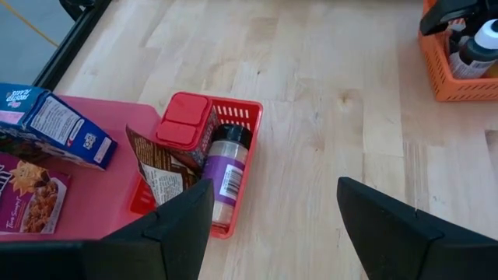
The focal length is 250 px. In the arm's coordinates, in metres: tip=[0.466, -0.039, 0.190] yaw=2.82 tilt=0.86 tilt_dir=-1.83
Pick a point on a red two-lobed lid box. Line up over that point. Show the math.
Red two-lobed lid box: pixel (184, 123)
Where the gripper would land: (273, 245)
Gap right in the picture ≈ -0.086 m
Gap up in the picture ≈ 0.106 m
Picture right, in the arm's axes = (cos(yaw), sin(yaw)) = (cos(2.82), sin(2.82)) = (-0.949, 0.316)
Picture up, in the arm's axes = (-sin(yaw), cos(yaw)) = (-0.316, -0.949)
Move = gap right × picture right + gap up × picture up = -0.086 × (-0.949, 0.316) + 0.106 × (-0.316, -0.949) = (0.048, -0.128) m
Target = tip + move = (0.466, -0.039) + (0.048, -0.128) = (0.514, -0.167) m
Length of the move = √(0.048² + (-0.128)²) = 0.137 m
Lined up before moving (within 0.02 m)? 0.137 ≥ 0.02, so no
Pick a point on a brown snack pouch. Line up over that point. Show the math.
Brown snack pouch: pixel (159, 173)
Where the gripper would land: (273, 245)
Gap right in the picture ≈ -0.107 m
Gap up in the picture ≈ 0.055 m
Picture right, in the arm's axes = (cos(yaw), sin(yaw)) = (cos(2.82), sin(2.82)) = (-0.949, 0.316)
Picture up, in the arm's axes = (-sin(yaw), cos(yaw)) = (-0.316, -0.949)
Move = gap right × picture right + gap up × picture up = -0.107 × (-0.949, 0.316) + 0.055 × (-0.316, -0.949) = (0.084, -0.086) m
Target = tip + move = (0.466, -0.039) + (0.084, -0.086) = (0.550, -0.125) m
Length of the move = √(0.084² + (-0.086)²) = 0.120 m
Lined up before moving (within 0.02 m)? 0.120 ≥ 0.02, so no
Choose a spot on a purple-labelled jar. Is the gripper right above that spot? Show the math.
Purple-labelled jar: pixel (224, 168)
Where the gripper would land: (273, 245)
Gap right in the picture ≈ -0.050 m
Gap up in the picture ≈ 0.071 m
Picture right, in the arm's axes = (cos(yaw), sin(yaw)) = (cos(2.82), sin(2.82)) = (-0.949, 0.316)
Picture up, in the arm's axes = (-sin(yaw), cos(yaw)) = (-0.316, -0.949)
Move = gap right × picture right + gap up × picture up = -0.050 × (-0.949, 0.316) + 0.071 × (-0.316, -0.949) = (0.025, -0.083) m
Target = tip + move = (0.466, -0.039) + (0.025, -0.083) = (0.491, -0.122) m
Length of the move = √(0.025² + (-0.083)²) = 0.087 m
Lined up (within 0.02 m)? 0.087 ≥ 0.02, so no
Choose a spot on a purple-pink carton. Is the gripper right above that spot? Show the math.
Purple-pink carton: pixel (28, 193)
Where the gripper would land: (273, 245)
Gap right in the picture ≈ -0.267 m
Gap up in the picture ≈ 0.047 m
Picture right, in the arm's axes = (cos(yaw), sin(yaw)) = (cos(2.82), sin(2.82)) = (-0.949, 0.316)
Picture up, in the arm's axes = (-sin(yaw), cos(yaw)) = (-0.316, -0.949)
Move = gap right × picture right + gap up × picture up = -0.267 × (-0.949, 0.316) + 0.047 × (-0.316, -0.949) = (0.239, -0.129) m
Target = tip + move = (0.466, -0.039) + (0.239, -0.129) = (0.705, -0.168) m
Length of the move = √(0.239² + (-0.129)²) = 0.272 m
Lined up (within 0.02 m)? 0.272 ≥ 0.02, so no
